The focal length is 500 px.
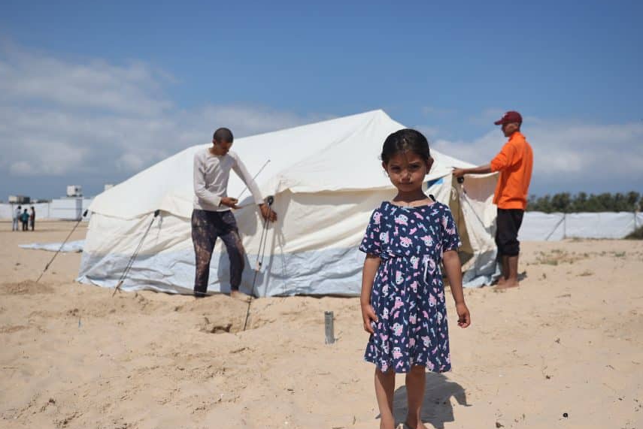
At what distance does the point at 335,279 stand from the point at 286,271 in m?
0.51

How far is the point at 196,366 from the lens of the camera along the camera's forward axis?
321 centimetres

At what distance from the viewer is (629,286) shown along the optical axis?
4.53m

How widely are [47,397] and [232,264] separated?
2407 mm

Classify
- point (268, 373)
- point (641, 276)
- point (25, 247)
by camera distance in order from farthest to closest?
1. point (25, 247)
2. point (641, 276)
3. point (268, 373)

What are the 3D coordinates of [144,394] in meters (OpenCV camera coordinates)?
(-0.99, 1.00, 2.85)

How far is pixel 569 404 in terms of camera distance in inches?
90.9

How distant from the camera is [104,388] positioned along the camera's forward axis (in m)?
2.95

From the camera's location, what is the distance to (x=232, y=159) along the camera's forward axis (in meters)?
5.11

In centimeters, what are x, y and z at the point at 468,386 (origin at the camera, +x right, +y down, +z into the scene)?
(79, 93, 267)

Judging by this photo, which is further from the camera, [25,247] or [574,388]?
[25,247]

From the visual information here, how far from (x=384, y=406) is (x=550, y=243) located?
13317 millimetres

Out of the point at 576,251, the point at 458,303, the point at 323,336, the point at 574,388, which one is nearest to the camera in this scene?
the point at 458,303

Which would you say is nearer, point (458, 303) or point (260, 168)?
point (458, 303)

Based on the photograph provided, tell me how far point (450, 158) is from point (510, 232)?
1403 mm

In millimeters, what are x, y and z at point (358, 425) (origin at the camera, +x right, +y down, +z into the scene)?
(170, 971, 2304)

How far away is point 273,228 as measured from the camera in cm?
534

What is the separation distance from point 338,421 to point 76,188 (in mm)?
49427

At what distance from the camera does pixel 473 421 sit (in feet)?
7.42

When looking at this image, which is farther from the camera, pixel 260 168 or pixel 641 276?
pixel 260 168

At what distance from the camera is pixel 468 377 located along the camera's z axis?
9.18 feet

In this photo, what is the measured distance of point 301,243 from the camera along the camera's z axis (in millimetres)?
5237

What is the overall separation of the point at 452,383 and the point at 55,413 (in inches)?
82.5
